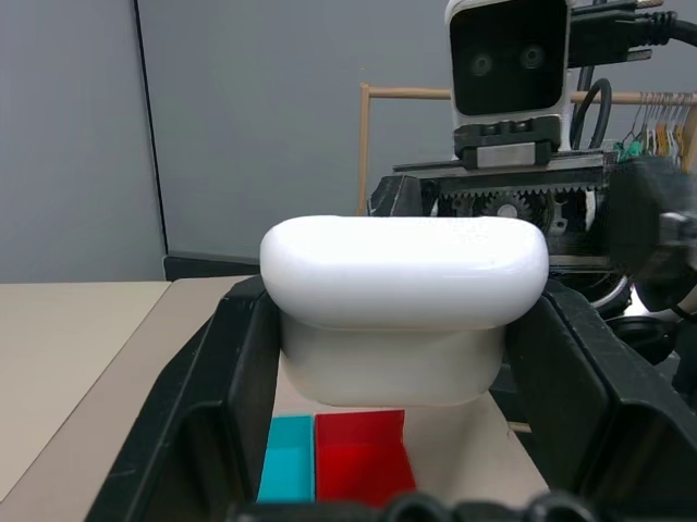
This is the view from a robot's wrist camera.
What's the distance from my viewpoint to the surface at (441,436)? Approximately 13.8 inches.
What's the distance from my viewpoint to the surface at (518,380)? Approximately 3.3 inches.
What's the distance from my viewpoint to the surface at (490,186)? Approximately 6.0 inches.
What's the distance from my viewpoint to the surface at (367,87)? Approximately 26.0 inches.
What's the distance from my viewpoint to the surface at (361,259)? Approximately 3.0 inches.
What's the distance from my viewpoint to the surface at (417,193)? Approximately 6.1 inches.
